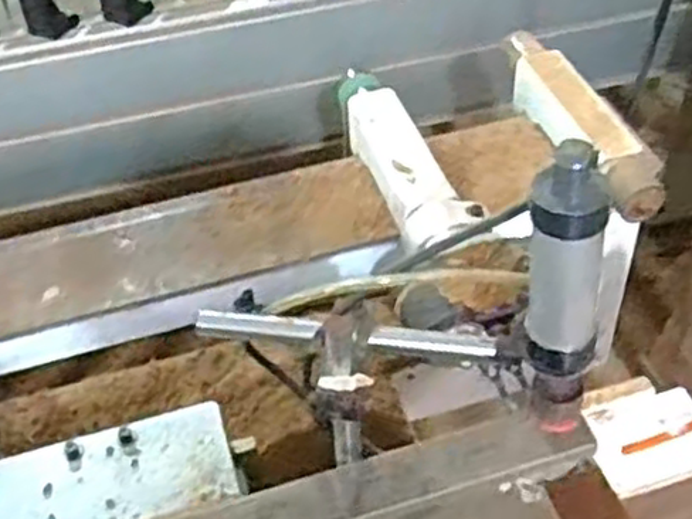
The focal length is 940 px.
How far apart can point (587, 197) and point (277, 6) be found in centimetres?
90.1

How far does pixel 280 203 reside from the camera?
1026 mm

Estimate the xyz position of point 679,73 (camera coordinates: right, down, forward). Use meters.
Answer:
(0.672, -0.375, 1.893)

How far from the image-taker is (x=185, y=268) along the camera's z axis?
96.8 centimetres

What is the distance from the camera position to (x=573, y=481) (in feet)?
2.416

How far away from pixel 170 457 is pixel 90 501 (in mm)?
80

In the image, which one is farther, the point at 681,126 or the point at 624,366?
the point at 681,126

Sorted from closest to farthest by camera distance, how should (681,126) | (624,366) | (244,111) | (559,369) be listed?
(559,369) < (244,111) < (624,366) < (681,126)

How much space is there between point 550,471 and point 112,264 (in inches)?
19.37

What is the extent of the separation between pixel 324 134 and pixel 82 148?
38.5 cm

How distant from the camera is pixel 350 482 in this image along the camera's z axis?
681mm

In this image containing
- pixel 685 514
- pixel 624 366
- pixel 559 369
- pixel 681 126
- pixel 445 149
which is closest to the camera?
pixel 559 369

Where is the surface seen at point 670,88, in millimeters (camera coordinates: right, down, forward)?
(660, -348, 1917)

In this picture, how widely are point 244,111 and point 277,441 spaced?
0.596 metres

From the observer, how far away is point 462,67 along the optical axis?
1554 mm

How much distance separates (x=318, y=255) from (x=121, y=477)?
0.958 feet

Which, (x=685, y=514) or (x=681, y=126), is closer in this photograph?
(x=685, y=514)

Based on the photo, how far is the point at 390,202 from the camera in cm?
97.7

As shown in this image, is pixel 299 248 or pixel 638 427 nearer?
pixel 638 427

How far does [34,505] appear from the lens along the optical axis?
0.823 m

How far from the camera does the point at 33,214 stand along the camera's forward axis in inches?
58.15

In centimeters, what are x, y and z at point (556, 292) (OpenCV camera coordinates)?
(13.7, 2.2, 61.3)

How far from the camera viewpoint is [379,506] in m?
0.675
